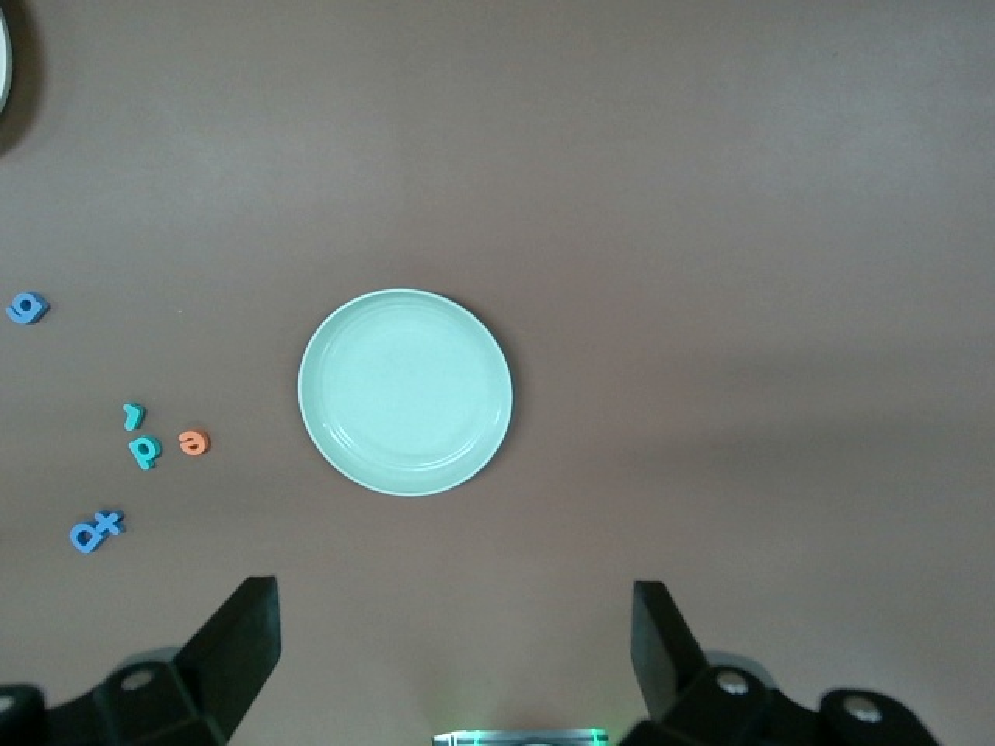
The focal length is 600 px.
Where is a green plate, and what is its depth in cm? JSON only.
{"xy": [404, 392], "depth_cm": 57.7}
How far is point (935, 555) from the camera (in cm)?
60.1
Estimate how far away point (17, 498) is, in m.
0.619
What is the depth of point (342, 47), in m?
0.511
